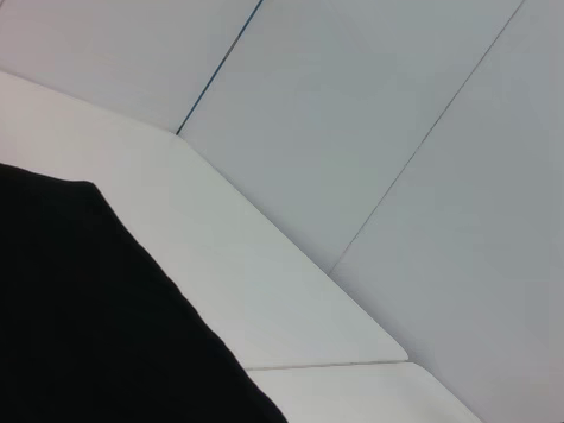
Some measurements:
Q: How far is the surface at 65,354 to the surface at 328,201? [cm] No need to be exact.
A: roughly 63 cm
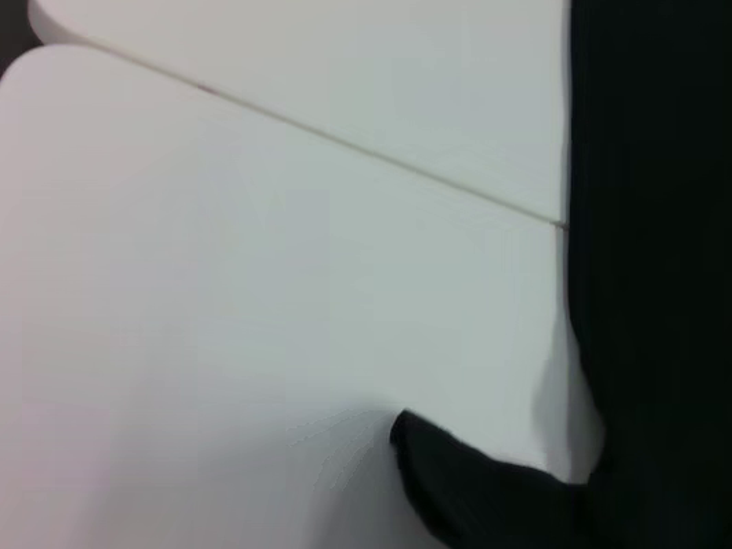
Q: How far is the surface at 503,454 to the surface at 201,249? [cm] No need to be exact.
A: roughly 14 cm
